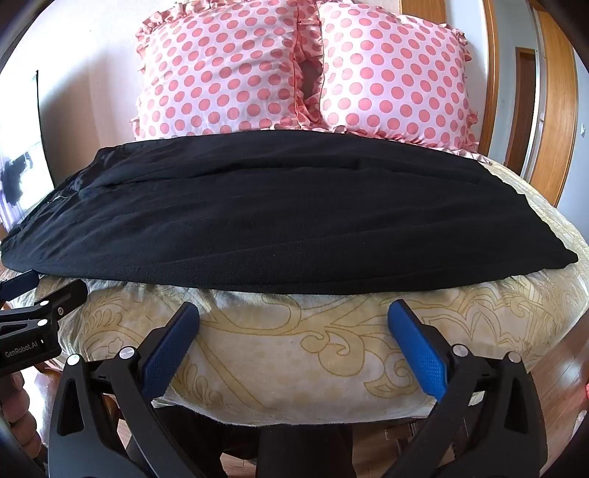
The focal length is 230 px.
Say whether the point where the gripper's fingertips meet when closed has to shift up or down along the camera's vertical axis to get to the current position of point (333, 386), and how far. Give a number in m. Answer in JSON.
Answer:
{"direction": "down", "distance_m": 0.028}

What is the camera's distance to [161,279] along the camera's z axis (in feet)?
0.42

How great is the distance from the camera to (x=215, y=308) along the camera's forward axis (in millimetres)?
118

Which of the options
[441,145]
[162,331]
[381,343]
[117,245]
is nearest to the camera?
[162,331]

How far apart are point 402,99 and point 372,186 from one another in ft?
1.02

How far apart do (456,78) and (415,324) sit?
579mm

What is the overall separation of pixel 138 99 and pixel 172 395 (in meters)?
0.73

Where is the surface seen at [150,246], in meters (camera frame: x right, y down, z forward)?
(-0.114, 0.005, 0.155)

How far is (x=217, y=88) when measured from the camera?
1.299 feet

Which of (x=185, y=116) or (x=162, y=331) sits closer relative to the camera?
(x=162, y=331)

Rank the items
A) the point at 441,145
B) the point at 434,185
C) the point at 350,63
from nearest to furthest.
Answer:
the point at 434,185, the point at 350,63, the point at 441,145

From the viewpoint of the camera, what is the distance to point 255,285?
126 millimetres

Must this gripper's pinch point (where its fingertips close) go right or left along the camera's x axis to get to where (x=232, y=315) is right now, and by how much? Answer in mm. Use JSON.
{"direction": "left", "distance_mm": 34}

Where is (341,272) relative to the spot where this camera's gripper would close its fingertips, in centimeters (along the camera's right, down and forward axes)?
(2.7, -1.7, 0.1)

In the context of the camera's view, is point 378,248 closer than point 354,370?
No

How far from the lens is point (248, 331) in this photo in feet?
0.35

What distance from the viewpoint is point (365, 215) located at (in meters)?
0.18

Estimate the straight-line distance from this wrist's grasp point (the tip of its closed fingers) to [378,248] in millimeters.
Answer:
63

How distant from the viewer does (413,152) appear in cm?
33.4

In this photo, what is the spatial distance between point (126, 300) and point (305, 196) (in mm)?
169

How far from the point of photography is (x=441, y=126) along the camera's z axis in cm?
37.8

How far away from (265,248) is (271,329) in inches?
2.19

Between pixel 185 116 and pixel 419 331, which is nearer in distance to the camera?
pixel 419 331

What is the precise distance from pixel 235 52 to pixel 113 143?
557mm

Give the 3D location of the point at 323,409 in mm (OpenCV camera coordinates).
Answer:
(13, 72, 76)

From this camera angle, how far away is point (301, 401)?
3.11 inches

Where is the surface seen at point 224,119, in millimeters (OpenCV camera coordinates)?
(-149, -258, 425)
